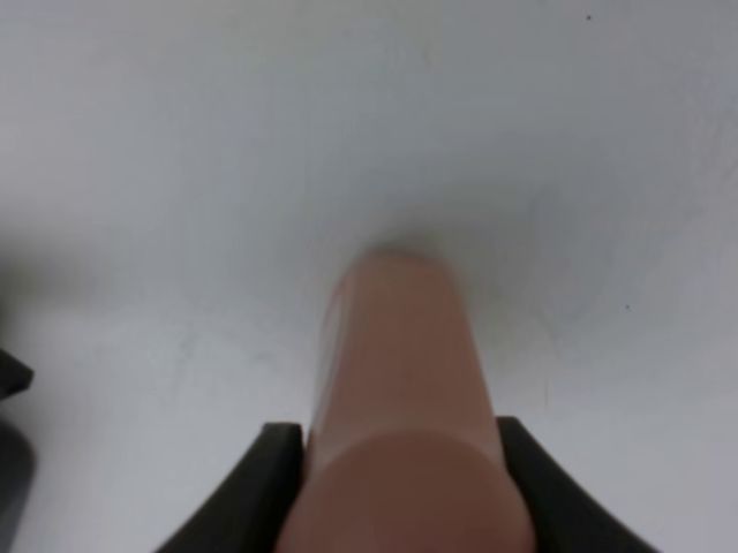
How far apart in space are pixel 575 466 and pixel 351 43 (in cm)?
11.9

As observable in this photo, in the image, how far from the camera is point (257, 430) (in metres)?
0.18

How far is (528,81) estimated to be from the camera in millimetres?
160

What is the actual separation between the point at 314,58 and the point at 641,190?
3.22 inches

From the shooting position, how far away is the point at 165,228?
17.1 centimetres

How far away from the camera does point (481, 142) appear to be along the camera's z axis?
164mm

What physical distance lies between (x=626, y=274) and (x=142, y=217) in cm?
11.7

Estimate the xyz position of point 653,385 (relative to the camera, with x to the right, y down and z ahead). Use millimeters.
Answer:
(70, 27, 176)

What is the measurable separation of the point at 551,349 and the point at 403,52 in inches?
3.15

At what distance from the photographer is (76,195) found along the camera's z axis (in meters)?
0.17

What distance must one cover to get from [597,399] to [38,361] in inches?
5.57

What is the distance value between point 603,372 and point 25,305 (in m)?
0.14

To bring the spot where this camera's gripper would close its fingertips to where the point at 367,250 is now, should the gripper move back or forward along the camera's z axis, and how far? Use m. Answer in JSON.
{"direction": "forward", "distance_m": 0.050}

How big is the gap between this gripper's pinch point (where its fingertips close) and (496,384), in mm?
64

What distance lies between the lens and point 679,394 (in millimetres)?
176

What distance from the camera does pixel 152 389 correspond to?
0.593 feet

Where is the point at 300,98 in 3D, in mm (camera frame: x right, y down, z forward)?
(-17, -42, 163)

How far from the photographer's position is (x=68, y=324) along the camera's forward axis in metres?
0.18

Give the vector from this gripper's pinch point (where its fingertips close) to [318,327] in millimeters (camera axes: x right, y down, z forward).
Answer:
(-16, -17, 55)

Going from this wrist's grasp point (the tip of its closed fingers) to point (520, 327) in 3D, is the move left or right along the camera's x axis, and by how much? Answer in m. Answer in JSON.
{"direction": "right", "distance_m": 0.034}

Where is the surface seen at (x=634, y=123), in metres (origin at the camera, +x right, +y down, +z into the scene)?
(0.060, -0.035, 0.162)

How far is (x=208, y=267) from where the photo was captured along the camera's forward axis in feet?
0.57
